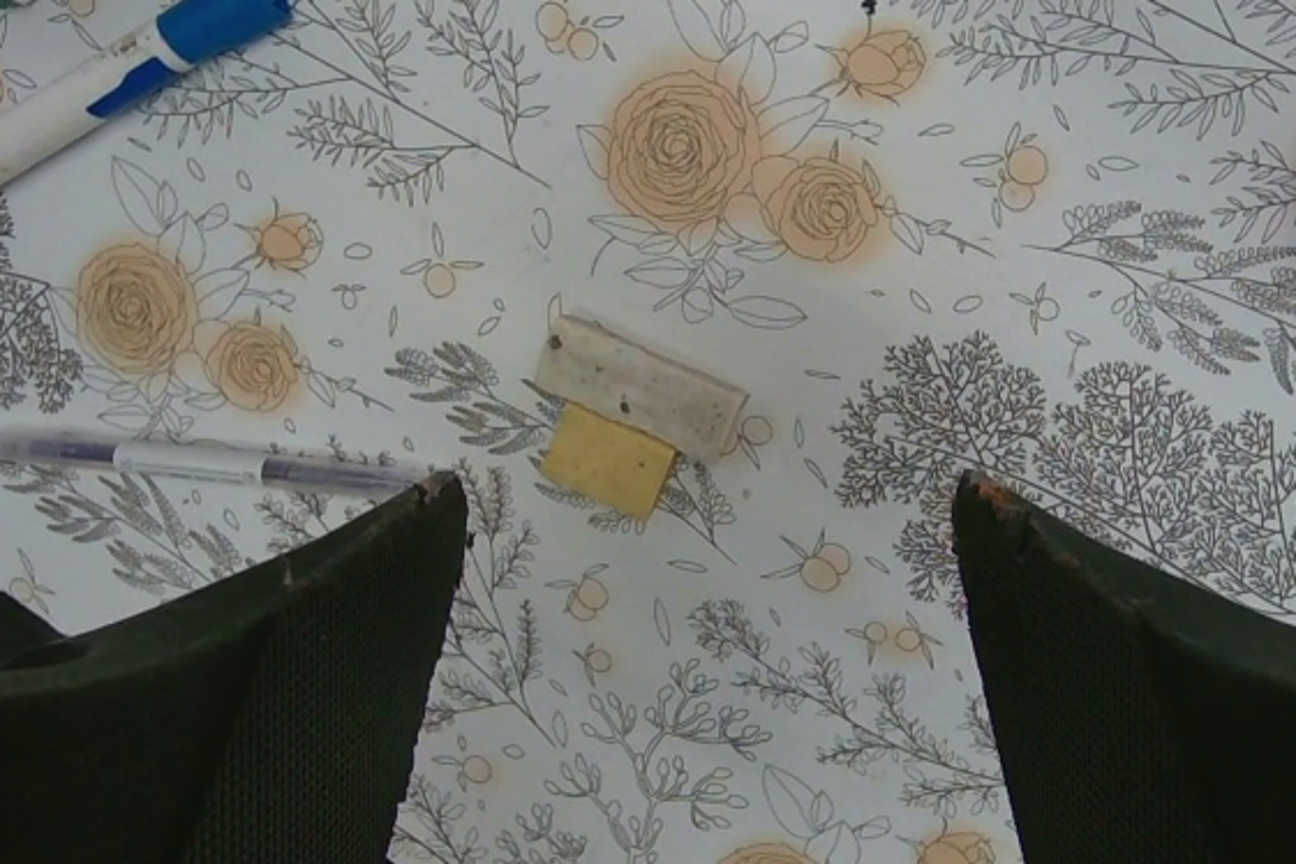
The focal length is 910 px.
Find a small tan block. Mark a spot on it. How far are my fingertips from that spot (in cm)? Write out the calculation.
Where the fingertips would meet: pixel (706, 492), depth ≈ 14.9 cm
Small tan block: pixel (604, 458), depth ≈ 24.2 cm
Forward = object depth − fingertip depth = 24.2 − 14.9 = 9.3 cm
Right of the fingertips ≈ -2.8 cm
Down from the fingertips ≈ 0.3 cm
Distance = √(forward² + right² + down²) = √(9.3² + (-2.8)² + 0.3²) = 9.7 cm
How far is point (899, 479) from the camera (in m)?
0.244
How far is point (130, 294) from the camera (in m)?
0.269
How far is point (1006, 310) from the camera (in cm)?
23.4
